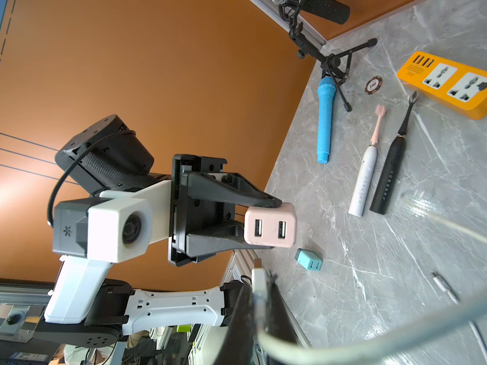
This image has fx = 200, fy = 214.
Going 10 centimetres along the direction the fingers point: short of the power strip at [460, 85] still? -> yes
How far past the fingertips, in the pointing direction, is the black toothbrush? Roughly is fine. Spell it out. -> twenty-eight centimetres
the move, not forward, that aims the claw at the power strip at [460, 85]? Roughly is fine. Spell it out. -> right by twenty-nine centimetres / up by seven centimetres
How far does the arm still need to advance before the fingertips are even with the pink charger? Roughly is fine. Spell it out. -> six centimetres
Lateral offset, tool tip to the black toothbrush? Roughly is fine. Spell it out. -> right by twenty-four centimetres
